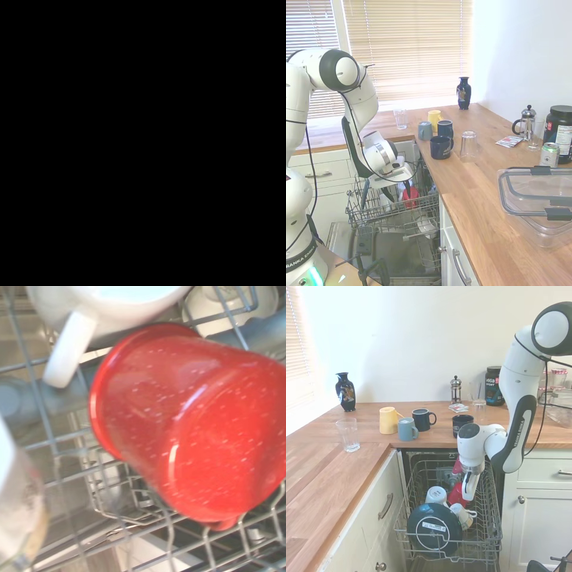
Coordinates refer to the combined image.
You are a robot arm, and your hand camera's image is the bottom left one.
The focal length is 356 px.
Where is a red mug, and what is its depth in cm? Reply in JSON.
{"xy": [191, 418], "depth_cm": 14.5}
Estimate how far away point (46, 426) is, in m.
0.229
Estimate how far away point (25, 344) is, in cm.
56.1
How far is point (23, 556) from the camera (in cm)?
17.0
